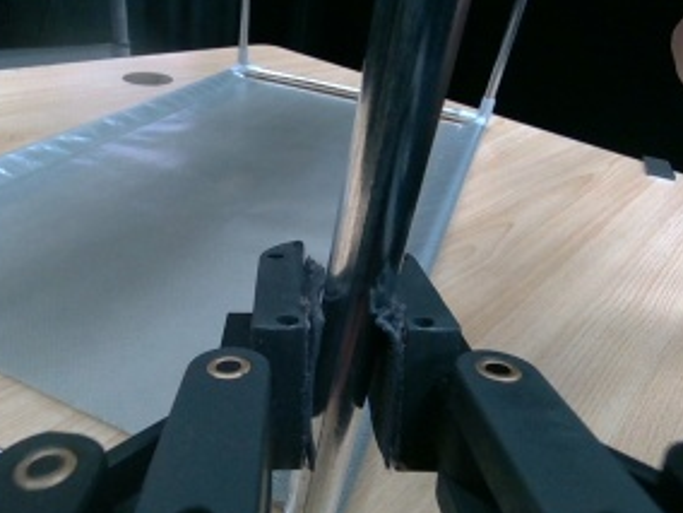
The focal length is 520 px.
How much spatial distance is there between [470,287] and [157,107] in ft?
1.010

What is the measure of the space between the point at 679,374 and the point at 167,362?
0.725 feet

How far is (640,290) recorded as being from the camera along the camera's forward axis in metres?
0.306

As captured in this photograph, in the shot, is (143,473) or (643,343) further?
(643,343)

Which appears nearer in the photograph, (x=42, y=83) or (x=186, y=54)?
(x=42, y=83)

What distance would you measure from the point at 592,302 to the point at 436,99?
0.247 m

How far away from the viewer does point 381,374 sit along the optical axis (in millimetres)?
87

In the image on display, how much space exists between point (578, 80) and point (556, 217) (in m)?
0.761

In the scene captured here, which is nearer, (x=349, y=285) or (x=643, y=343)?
(x=349, y=285)

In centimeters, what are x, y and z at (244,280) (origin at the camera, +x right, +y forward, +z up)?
(-4.8, 24.9, -1.2)

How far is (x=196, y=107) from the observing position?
1.490 ft

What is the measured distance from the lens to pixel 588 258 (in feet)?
1.073

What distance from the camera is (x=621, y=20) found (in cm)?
95.1

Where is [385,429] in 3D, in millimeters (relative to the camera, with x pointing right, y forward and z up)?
(7, 84, -28)

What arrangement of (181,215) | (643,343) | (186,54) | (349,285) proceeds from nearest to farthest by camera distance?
(349,285) → (643,343) → (181,215) → (186,54)

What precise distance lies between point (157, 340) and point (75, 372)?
3.3 centimetres

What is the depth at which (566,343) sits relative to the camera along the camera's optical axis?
0.252 meters

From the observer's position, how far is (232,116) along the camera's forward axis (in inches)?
17.62

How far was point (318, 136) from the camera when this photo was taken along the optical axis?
0.437 m

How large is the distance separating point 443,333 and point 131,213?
248mm

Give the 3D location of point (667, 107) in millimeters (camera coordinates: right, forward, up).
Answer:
(561, 971, 259)

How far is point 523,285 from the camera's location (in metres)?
0.288

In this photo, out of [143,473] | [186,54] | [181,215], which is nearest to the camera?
[143,473]
